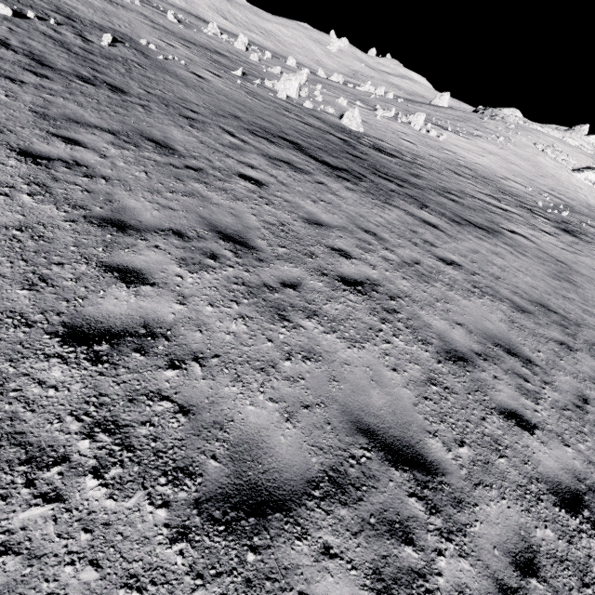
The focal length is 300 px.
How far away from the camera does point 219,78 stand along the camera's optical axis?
17391 millimetres

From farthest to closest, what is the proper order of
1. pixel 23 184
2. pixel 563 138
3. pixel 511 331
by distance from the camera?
1. pixel 563 138
2. pixel 511 331
3. pixel 23 184

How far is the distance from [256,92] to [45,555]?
21874mm

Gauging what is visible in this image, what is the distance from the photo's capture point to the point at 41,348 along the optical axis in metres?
2.74

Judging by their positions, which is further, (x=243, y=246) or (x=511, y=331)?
(x=511, y=331)

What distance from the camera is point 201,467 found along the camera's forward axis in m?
2.49

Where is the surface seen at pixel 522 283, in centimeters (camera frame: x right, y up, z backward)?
(717, 46, -946)

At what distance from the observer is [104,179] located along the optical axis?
520 centimetres

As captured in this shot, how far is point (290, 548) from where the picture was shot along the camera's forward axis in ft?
7.55

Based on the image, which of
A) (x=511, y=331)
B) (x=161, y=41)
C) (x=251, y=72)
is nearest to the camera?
(x=511, y=331)

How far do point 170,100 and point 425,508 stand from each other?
508 inches

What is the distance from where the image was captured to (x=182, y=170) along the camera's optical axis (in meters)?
6.60

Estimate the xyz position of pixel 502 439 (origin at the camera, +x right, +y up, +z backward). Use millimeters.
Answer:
(2745, -1899, -3984)

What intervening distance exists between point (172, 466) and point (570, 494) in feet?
15.5

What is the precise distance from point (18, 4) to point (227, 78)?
952 centimetres

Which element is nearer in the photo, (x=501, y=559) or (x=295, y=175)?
(x=501, y=559)

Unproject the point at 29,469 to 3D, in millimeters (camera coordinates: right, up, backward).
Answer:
(-1896, -1213, -2104)

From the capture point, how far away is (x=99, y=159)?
18.6 feet

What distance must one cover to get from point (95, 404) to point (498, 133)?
2334 inches

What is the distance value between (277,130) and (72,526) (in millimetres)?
14006

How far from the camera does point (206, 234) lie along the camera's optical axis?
507 cm

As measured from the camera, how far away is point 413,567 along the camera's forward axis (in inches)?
98.3
